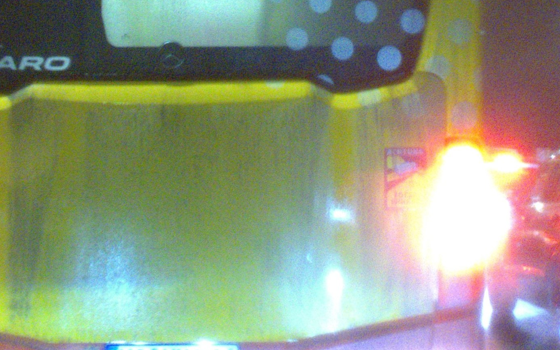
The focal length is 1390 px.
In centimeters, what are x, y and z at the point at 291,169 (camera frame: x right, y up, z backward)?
(5, 2, -539)

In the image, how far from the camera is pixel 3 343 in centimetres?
537

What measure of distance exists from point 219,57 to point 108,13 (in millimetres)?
455

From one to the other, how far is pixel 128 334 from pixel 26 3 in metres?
1.33

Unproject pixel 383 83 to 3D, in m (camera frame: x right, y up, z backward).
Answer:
(0.40, 0.35, -5.38)

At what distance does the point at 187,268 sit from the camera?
5.35 meters

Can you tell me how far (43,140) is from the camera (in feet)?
17.6

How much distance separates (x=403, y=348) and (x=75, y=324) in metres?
1.28

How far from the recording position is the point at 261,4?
536 centimetres

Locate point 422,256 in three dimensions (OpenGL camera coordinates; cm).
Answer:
(56, -32, -541)

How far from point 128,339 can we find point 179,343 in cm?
20

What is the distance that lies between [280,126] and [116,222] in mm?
734

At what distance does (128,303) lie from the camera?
5.36 m

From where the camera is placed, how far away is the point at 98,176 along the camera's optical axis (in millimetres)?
5353

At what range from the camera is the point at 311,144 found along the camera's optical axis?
5398 millimetres

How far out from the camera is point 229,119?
5.38m

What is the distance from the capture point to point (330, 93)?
539cm

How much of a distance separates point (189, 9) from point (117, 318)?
1.22 m
